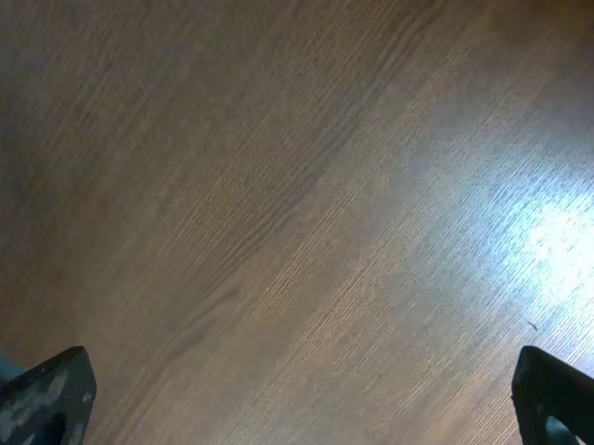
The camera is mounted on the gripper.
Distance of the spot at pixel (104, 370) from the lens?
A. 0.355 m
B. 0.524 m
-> A
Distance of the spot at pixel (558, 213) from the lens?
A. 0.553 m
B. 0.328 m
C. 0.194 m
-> B
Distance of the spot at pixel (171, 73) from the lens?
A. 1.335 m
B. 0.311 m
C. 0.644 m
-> B
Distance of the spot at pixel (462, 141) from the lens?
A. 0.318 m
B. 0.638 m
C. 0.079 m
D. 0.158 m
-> A
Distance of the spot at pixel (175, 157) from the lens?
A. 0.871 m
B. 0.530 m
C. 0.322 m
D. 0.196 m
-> C
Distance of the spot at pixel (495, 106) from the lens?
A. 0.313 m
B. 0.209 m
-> A
